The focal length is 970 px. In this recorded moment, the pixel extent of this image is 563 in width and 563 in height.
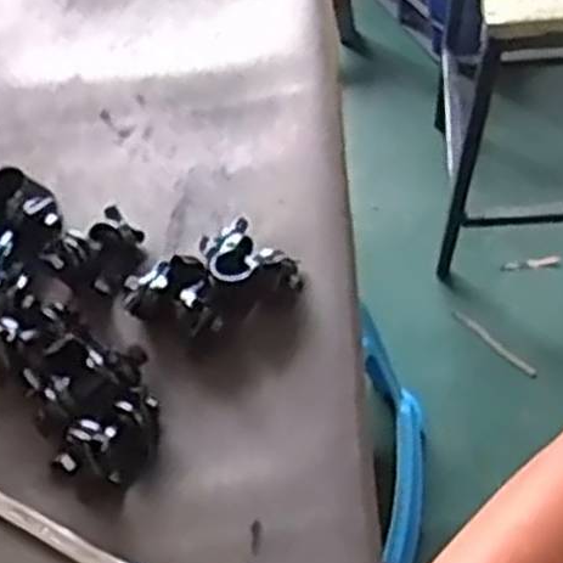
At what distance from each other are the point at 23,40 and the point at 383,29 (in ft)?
3.335

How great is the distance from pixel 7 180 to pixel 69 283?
88 millimetres

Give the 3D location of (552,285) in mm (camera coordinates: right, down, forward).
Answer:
(396, 6, 1383)

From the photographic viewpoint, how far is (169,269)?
60.2 cm

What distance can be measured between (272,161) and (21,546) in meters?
0.283

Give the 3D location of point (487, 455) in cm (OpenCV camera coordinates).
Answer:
(27.9, 23.6, 130.1)

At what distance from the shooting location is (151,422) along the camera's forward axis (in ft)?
1.886

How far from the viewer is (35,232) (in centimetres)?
64.6

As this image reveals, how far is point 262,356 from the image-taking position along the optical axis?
0.591m

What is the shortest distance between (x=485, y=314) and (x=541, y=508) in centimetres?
95.2

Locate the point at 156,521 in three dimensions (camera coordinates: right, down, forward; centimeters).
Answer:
(-6.7, 13.2, 55.8)

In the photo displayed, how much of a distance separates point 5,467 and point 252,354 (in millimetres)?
154

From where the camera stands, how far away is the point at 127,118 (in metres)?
0.712

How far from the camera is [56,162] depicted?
717 mm

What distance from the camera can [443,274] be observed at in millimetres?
1409

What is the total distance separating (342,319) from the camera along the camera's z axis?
0.606 metres

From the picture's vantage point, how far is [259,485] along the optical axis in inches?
21.84
